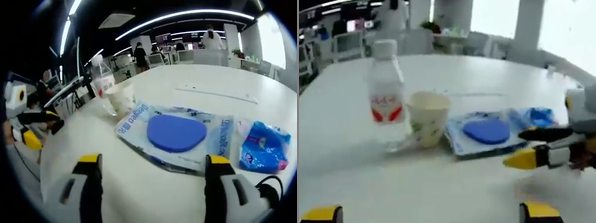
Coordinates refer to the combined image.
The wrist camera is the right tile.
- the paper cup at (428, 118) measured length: 9.3 cm.
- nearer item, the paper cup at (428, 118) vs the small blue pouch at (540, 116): The paper cup.
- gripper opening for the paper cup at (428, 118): 5.6 cm.
